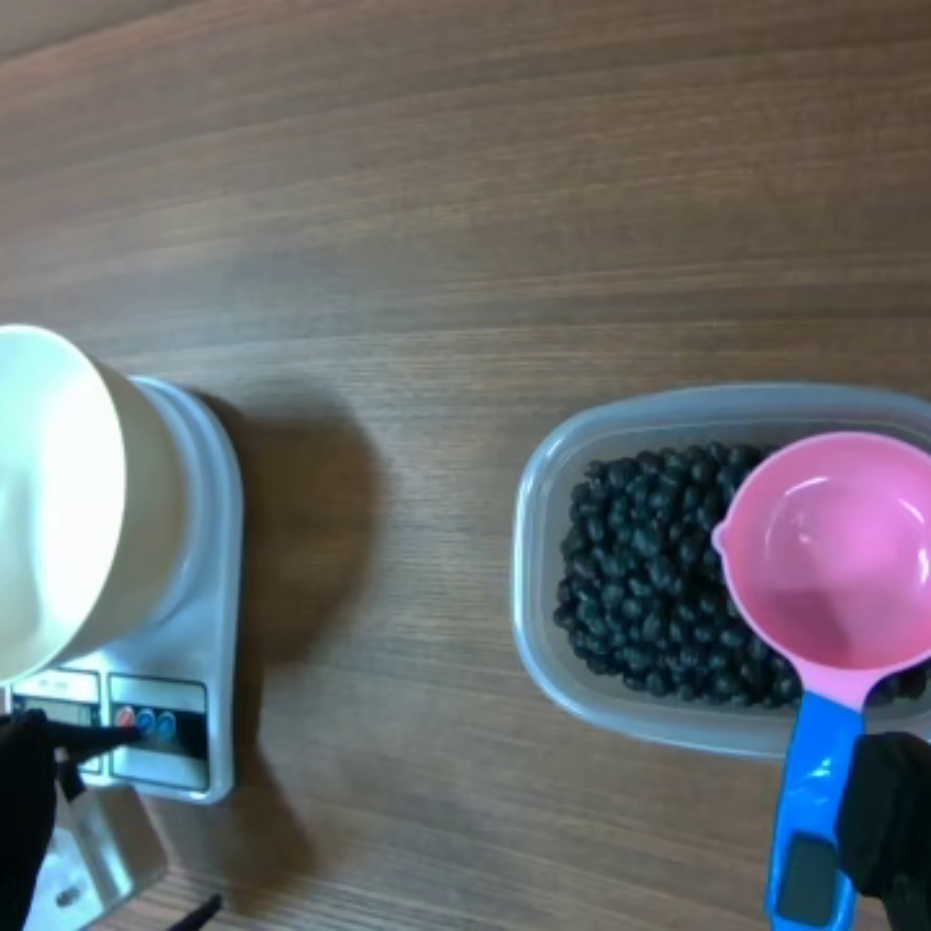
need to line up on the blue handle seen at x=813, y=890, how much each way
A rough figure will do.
right by 11 centimetres, down by 15 centimetres

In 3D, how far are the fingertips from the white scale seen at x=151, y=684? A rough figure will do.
~38 centimetres

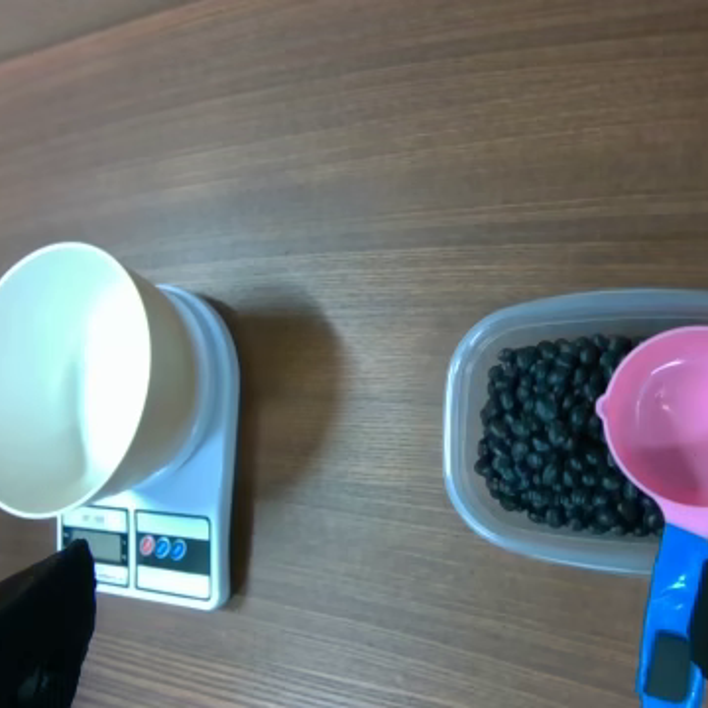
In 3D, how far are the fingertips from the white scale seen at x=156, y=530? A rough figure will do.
~39 centimetres

